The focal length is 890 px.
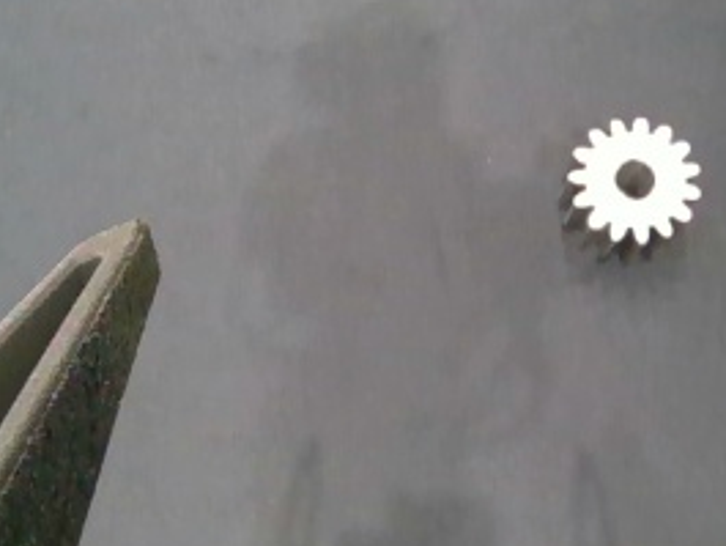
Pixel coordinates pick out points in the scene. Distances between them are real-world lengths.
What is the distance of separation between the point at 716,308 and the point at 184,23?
0.842 feet

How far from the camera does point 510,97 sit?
1.239ft

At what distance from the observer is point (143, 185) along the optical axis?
0.381 metres

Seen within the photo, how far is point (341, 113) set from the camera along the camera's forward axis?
382mm

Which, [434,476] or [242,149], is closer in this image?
[434,476]

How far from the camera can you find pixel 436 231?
1.206 feet

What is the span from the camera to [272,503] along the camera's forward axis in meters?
0.350

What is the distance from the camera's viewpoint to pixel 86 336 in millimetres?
100

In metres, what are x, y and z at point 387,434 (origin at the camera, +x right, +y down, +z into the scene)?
(0.010, 0.064, 0.352)

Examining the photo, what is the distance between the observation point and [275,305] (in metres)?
0.367

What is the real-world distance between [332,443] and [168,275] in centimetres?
9.7

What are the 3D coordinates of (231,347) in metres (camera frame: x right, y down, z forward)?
(-0.053, 0.030, 0.365)

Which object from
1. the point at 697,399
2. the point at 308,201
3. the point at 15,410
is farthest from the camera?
the point at 308,201

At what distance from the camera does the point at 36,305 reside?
0.339 feet

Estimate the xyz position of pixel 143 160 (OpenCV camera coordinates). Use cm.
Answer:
(-9.2, -4.7, 38.4)

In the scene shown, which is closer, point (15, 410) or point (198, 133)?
point (15, 410)

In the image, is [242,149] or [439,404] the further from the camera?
[242,149]

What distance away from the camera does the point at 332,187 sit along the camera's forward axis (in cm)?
37.5

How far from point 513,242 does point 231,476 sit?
0.147m

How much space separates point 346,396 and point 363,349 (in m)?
0.020

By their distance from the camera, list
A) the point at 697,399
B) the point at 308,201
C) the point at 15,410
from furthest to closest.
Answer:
the point at 308,201
the point at 697,399
the point at 15,410

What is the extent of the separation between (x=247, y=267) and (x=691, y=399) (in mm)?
187

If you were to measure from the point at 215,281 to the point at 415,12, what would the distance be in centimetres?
14.5
